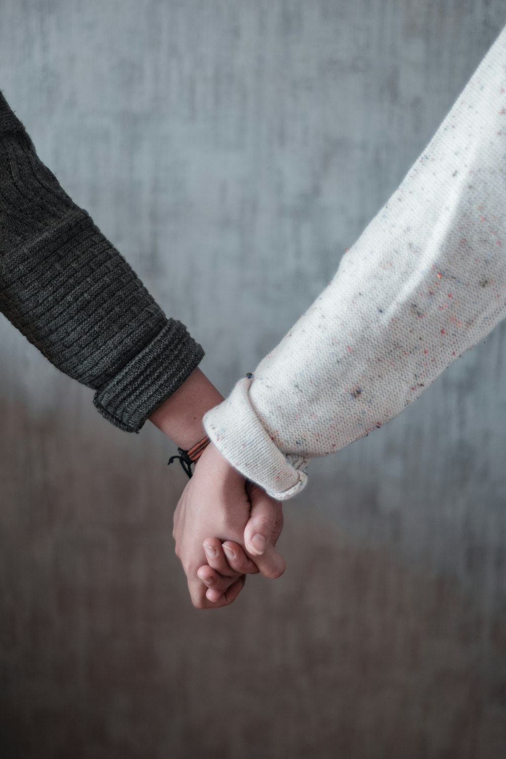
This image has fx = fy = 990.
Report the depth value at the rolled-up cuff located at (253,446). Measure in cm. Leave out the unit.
83.5

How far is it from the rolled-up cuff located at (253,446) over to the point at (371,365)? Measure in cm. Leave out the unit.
12.0

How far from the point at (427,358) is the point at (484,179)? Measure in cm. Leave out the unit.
15.0

